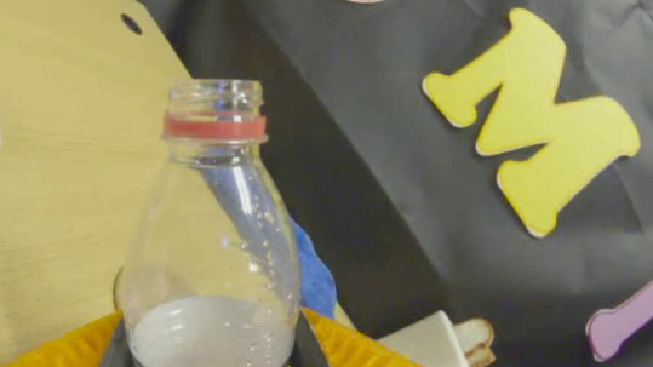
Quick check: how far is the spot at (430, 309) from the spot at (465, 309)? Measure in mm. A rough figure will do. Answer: Approximately 66 mm.
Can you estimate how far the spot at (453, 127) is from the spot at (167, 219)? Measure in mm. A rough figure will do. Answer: Approximately 672 mm.
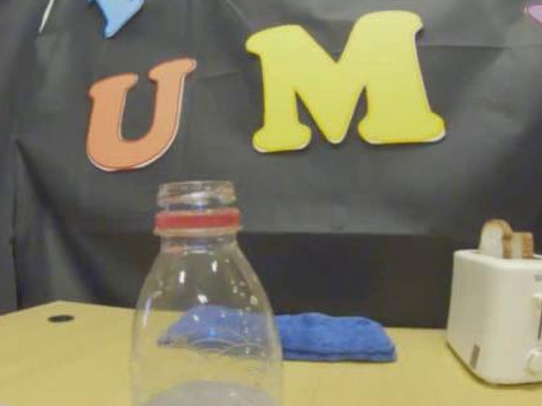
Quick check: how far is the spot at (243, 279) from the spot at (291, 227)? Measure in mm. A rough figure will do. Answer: Approximately 663 mm.
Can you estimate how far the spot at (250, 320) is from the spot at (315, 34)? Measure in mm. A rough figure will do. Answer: Approximately 838 mm.
